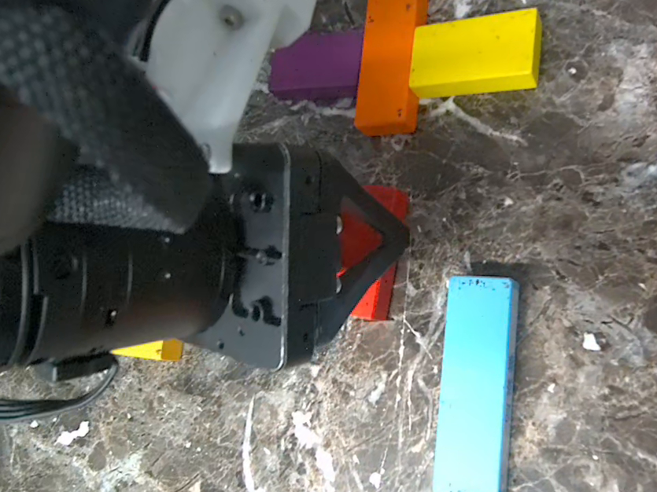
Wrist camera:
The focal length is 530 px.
Can you estimate how long the yellow block @ (474, 56) is in centimetres? Round it. Approximately 6 cm.
Is the yellow block @ (474, 56) nearer the camera than the purple block @ (316, 70), or is it the reverse? the yellow block
teleop here, will the yellow block @ (474, 56) fit between the pads at 7.7 cm open? yes
What is the true 3D distance from the yellow block @ (474, 56) to the purple block @ (316, 70) in centimetres? Round it. I'd say 9 cm.
